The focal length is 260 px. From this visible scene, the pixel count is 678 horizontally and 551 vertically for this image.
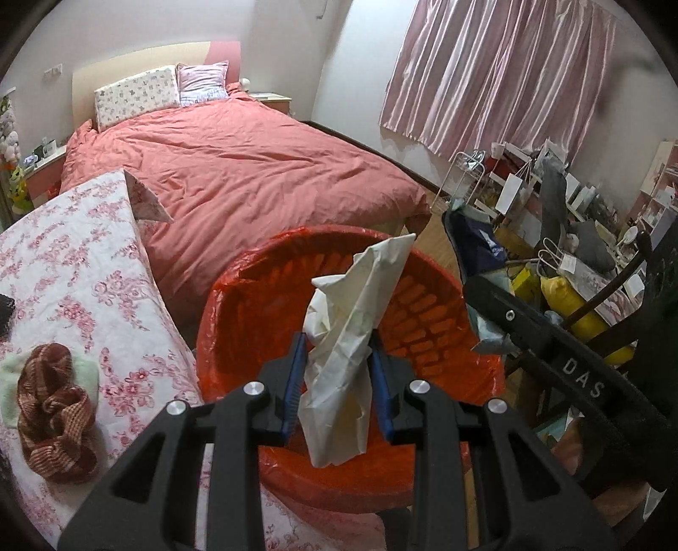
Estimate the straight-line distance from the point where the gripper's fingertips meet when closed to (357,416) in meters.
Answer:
0.038

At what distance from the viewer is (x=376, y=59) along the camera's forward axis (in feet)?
6.202

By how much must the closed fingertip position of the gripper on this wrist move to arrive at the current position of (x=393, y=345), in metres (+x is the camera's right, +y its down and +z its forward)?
(0.080, 0.062, 0.227)

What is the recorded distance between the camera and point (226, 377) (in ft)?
0.541

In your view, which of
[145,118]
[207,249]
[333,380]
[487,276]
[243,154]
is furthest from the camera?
[145,118]

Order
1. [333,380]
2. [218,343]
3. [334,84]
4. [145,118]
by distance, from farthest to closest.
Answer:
[334,84] → [145,118] → [218,343] → [333,380]

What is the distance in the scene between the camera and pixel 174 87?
4.082ft

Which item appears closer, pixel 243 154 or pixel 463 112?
pixel 243 154

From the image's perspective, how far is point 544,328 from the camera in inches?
3.10

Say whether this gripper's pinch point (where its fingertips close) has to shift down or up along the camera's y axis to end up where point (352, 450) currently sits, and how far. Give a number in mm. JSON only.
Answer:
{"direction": "down", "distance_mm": 53}

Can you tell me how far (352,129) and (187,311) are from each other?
2.637 metres

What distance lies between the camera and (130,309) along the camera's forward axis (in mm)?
156

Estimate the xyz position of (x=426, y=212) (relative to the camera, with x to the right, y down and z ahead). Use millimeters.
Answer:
(415, -300, 1144)

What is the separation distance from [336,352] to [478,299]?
84mm

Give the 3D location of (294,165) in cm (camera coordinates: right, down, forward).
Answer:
(-16.4, -42.6, 92.4)

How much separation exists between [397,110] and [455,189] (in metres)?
0.913

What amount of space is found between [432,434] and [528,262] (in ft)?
5.864

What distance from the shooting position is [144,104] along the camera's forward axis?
1.127m

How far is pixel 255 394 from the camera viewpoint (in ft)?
0.235

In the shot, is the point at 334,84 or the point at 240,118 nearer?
the point at 240,118

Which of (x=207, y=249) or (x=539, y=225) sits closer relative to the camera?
(x=207, y=249)

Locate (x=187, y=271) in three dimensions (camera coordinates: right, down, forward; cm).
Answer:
(-33.1, -1.4, 50.6)

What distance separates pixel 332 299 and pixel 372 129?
2732 millimetres

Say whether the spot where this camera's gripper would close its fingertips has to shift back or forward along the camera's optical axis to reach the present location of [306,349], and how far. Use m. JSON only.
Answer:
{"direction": "back", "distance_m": 0.021}

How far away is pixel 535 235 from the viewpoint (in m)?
1.359

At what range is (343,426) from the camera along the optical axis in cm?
10.7

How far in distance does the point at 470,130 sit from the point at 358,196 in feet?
5.198
